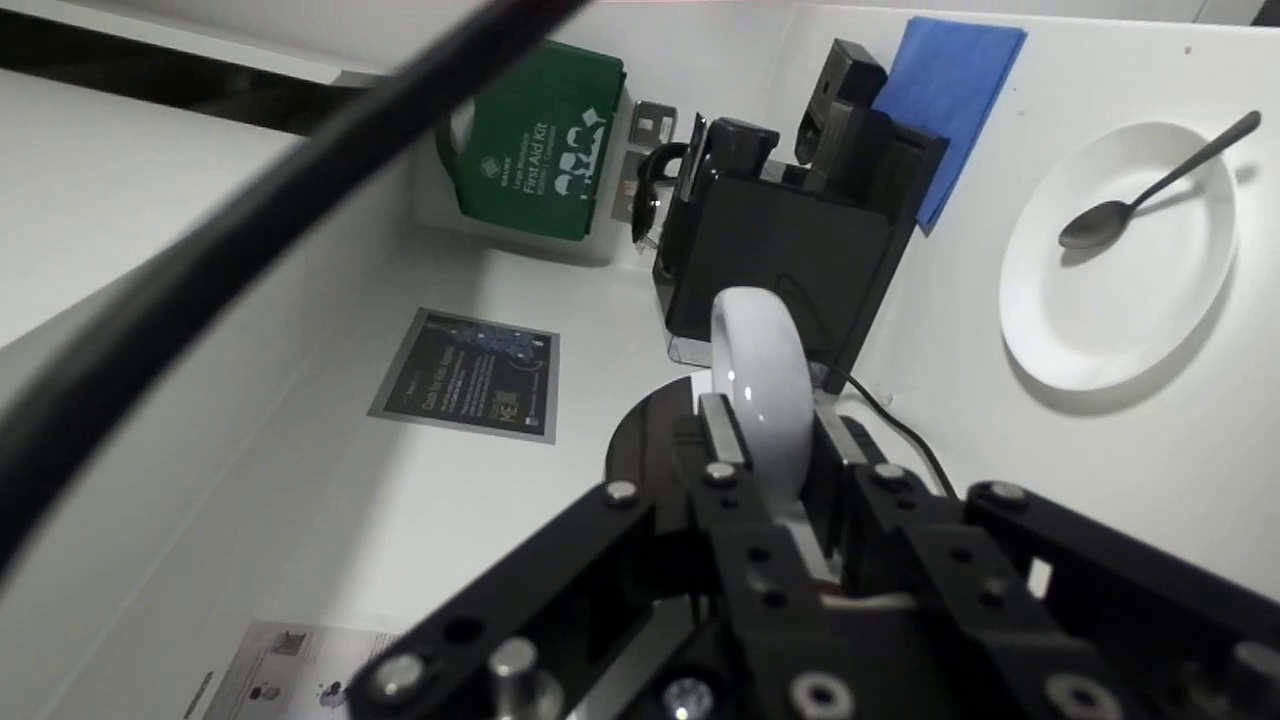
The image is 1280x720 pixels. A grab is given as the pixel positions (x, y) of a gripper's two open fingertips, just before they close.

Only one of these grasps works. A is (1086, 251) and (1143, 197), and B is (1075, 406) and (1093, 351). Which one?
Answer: B

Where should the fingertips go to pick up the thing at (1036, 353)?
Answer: [[1104, 261], [1123, 189]]

